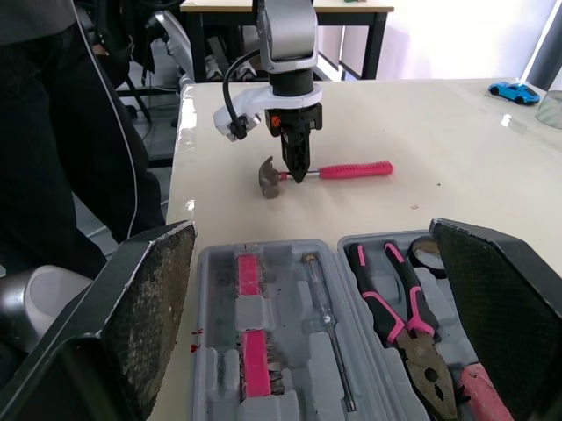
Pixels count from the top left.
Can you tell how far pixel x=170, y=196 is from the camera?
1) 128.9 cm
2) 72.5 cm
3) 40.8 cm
3
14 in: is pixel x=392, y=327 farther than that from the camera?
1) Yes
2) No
2
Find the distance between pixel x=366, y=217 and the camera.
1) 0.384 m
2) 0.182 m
1
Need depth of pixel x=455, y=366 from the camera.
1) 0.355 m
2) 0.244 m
2
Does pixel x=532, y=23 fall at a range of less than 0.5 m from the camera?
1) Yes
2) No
2
